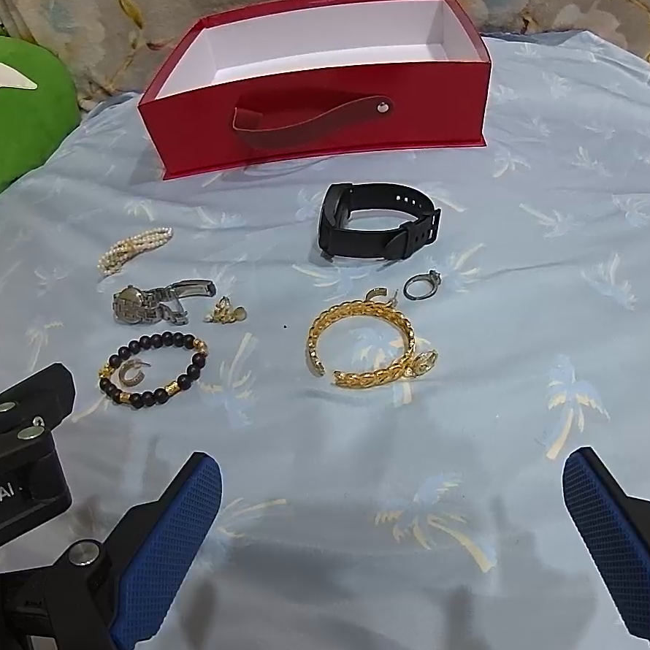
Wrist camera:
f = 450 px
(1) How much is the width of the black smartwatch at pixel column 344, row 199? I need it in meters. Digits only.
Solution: 0.078
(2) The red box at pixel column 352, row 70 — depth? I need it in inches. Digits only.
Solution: 13.1
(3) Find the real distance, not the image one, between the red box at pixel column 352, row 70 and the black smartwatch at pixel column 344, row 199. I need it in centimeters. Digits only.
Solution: 13.6
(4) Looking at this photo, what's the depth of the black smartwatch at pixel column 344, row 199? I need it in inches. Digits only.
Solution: 11.6
